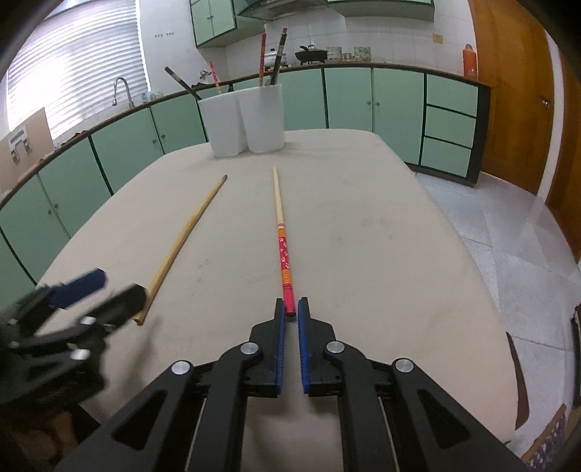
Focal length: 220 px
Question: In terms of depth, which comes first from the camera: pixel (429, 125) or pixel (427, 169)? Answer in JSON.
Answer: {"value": "pixel (429, 125)"}

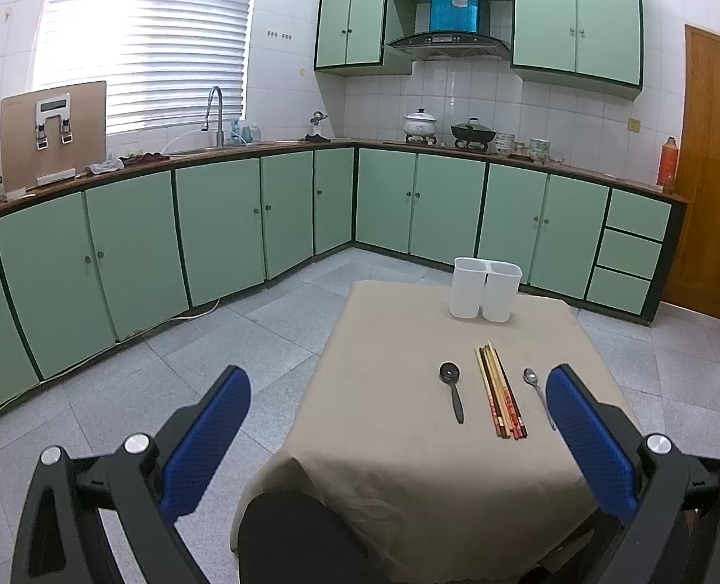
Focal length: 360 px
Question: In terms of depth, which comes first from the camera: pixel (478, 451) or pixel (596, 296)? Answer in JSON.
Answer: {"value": "pixel (478, 451)"}

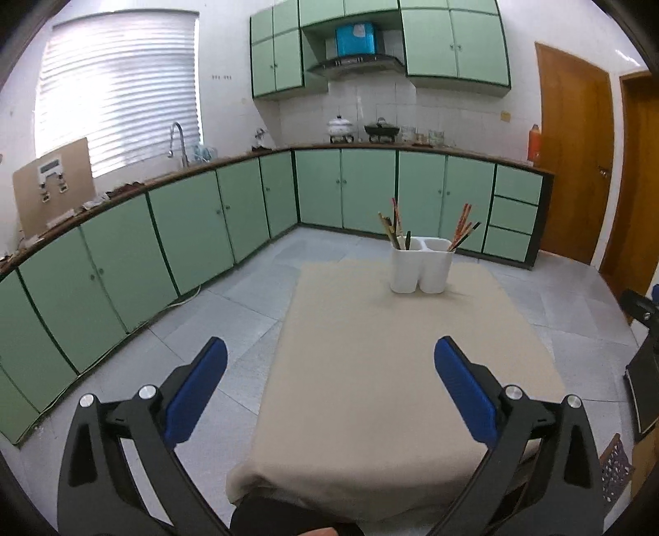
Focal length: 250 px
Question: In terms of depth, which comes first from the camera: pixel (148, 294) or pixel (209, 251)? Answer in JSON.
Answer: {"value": "pixel (148, 294)"}

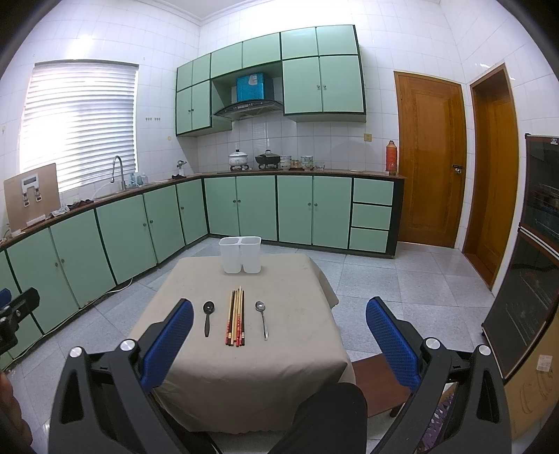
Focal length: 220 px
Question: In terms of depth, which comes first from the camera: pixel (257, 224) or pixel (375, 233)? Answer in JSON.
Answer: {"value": "pixel (375, 233)"}

